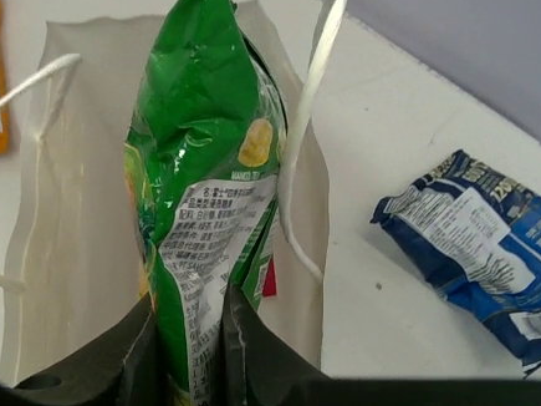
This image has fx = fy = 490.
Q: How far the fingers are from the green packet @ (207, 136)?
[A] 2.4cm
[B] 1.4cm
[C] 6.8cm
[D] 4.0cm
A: C
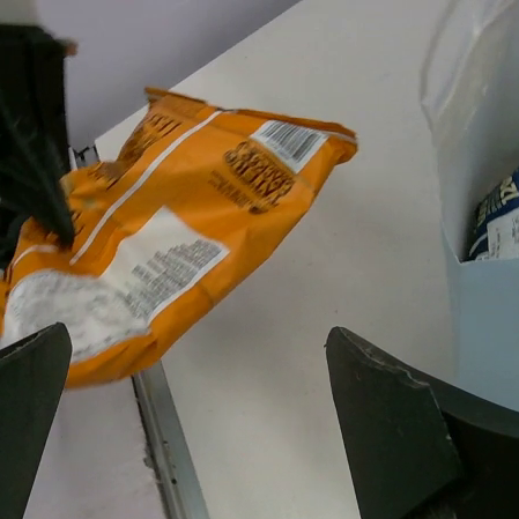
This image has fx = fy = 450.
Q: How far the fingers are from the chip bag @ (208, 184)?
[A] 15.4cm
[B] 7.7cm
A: A
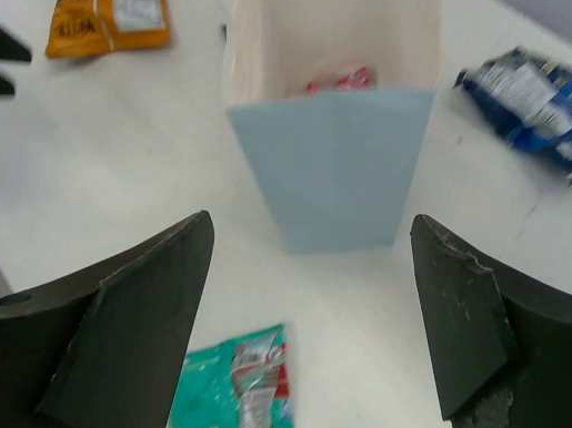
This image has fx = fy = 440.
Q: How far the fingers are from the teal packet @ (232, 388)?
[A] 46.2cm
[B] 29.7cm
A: B
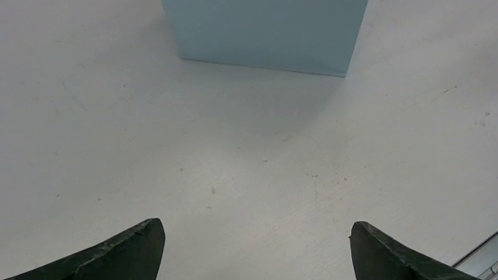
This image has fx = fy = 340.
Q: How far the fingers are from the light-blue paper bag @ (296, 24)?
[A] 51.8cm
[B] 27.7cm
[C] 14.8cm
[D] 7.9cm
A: B
